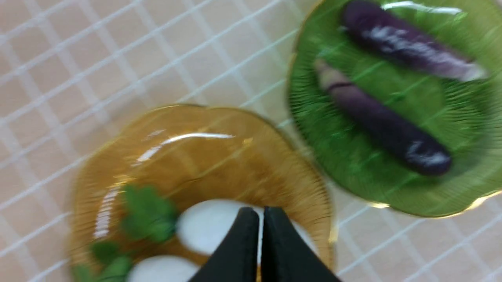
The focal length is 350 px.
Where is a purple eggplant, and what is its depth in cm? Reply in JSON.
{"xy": [381, 31], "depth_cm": 34.5}
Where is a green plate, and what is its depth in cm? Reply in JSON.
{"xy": [453, 108], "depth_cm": 38.7}
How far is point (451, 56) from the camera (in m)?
0.356
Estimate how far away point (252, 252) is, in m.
0.087
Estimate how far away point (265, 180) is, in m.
0.357
